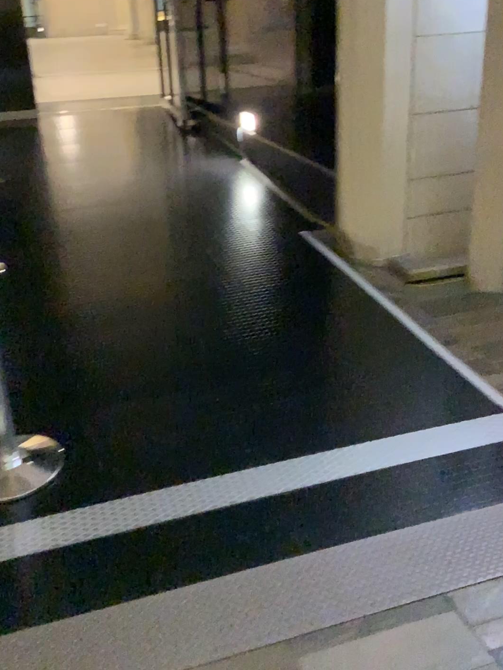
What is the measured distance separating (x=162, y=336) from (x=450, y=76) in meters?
2.19

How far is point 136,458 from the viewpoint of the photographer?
2.62 metres

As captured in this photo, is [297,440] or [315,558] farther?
[297,440]

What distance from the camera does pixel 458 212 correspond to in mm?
4420

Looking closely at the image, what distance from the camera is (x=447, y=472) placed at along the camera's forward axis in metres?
2.50

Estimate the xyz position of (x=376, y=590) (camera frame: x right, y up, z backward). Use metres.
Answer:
(0.33, -0.69, -2.08)

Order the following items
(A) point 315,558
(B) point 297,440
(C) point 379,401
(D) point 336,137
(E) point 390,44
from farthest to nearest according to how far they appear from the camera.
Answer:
(D) point 336,137
(E) point 390,44
(C) point 379,401
(B) point 297,440
(A) point 315,558

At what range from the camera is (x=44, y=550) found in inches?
88.1

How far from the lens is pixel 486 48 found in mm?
3981

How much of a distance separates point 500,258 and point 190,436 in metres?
2.18

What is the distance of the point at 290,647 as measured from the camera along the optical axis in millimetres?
1925

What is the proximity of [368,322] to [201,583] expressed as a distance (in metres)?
1.64

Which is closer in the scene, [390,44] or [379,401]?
[379,401]

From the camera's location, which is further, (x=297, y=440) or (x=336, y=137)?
(x=336, y=137)

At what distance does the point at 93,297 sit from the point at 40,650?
81.8 inches

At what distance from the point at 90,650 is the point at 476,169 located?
334cm

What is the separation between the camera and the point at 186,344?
3.31 meters

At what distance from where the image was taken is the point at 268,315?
11.5ft

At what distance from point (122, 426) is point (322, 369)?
33.4 inches

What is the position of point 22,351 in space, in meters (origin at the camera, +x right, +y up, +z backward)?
(-0.98, -0.07, -3.27)

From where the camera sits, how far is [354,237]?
443 cm

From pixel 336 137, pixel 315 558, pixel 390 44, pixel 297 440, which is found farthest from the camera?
pixel 336 137

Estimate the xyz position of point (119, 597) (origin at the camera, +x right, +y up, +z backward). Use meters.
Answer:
(-0.36, -0.70, -2.08)
